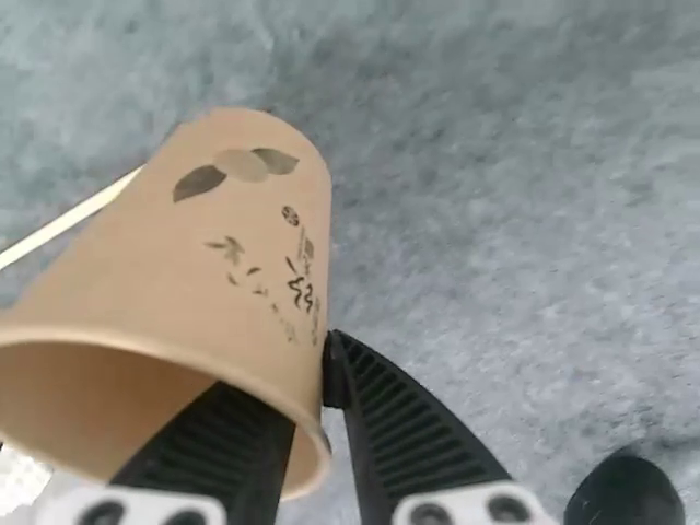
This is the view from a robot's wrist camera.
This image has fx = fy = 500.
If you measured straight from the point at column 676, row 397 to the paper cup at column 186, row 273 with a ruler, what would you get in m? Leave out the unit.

0.265

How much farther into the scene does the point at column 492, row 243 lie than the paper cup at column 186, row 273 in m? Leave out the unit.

0.125

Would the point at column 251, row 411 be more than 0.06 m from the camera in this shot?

yes

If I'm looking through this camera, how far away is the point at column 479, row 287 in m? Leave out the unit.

0.228

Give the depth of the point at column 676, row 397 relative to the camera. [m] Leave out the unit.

0.255

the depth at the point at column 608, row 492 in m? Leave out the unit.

0.262

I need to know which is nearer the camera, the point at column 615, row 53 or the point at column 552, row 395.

point at column 615, row 53

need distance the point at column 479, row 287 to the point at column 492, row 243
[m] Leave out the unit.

0.022

